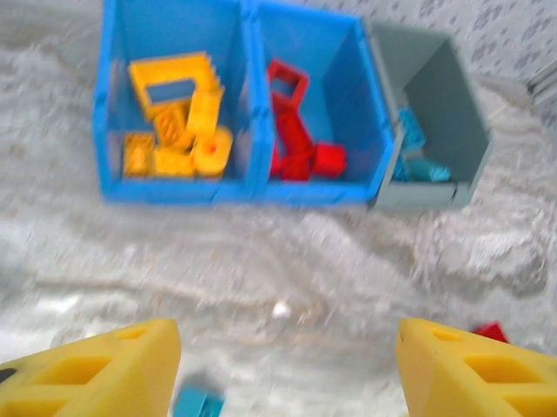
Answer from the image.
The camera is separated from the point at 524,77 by 0.735 m.
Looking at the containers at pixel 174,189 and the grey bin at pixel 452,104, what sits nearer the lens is the containers.
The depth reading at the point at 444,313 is 0.452 m.
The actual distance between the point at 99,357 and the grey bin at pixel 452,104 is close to 0.534 m.
